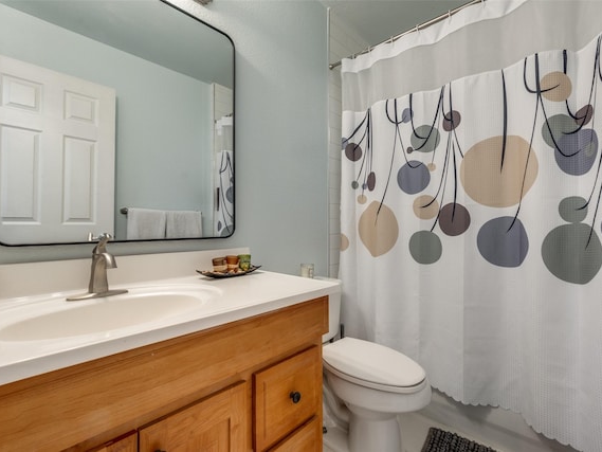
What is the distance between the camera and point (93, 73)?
37.7 inches

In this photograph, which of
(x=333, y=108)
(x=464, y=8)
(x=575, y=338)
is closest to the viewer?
(x=575, y=338)

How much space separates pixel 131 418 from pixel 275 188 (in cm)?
110

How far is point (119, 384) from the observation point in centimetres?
53

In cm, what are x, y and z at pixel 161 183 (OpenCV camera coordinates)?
(-50, -15, 111)

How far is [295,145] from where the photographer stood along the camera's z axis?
5.30 ft

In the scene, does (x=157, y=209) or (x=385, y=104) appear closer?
(x=157, y=209)

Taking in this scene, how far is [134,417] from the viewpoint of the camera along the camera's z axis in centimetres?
55

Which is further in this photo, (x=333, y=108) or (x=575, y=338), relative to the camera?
(x=333, y=108)

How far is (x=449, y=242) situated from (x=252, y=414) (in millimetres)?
1106

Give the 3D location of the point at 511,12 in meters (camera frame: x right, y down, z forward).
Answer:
(0.89, -0.90, 1.23)

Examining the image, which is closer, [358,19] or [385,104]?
[385,104]

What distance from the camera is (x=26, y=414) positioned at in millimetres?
450

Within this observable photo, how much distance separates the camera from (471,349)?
1324 mm

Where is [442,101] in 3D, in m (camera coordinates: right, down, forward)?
(0.68, -0.60, 1.41)

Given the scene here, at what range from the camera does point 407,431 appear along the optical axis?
1502 mm

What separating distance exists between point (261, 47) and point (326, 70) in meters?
0.54

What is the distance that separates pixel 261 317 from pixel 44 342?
40cm

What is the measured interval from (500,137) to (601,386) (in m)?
0.99

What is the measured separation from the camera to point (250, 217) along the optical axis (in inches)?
54.4

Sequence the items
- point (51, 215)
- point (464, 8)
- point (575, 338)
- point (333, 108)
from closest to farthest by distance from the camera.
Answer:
point (51, 215) < point (575, 338) < point (464, 8) < point (333, 108)

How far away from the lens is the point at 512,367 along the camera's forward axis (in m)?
1.23

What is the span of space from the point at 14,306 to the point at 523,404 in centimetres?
176
